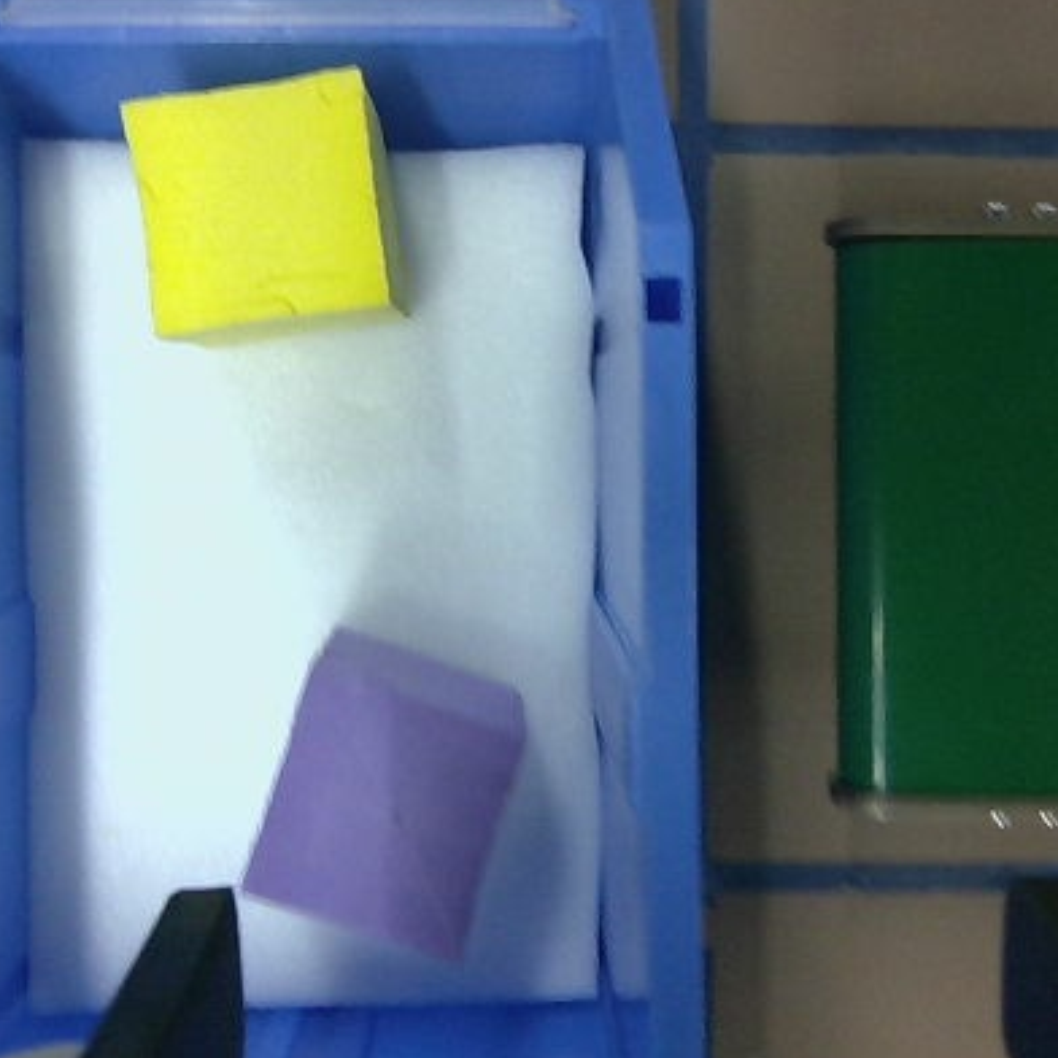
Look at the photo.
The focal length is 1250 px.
**How far off is the purple block at [387, 794] from whoever took this picture? Answer in a sentence.**
Measured from the camera, the purple block at [387, 794] is 12.9 inches away.

**is the yellow block at [260, 201] thinner than 3 inches across
Reply YES or NO.**
YES

**How far should the jaws open to grab the purple block at [387, 794]? Answer in a sentence.**
The true width of the purple block at [387, 794] is 2.3 inches.

**Tell me the distance from the viewpoint to the yellow block at [260, 201]. Answer in a sentence.**
The yellow block at [260, 201] appears at a camera distance of 12.5 inches.

**Can you estimate how far the yellow block at [260, 201] is from the purple block at [387, 794]? Answer in a sentence.**
A straight line from the purple block at [387, 794] to the yellow block at [260, 201] would be 6.2 inches long.

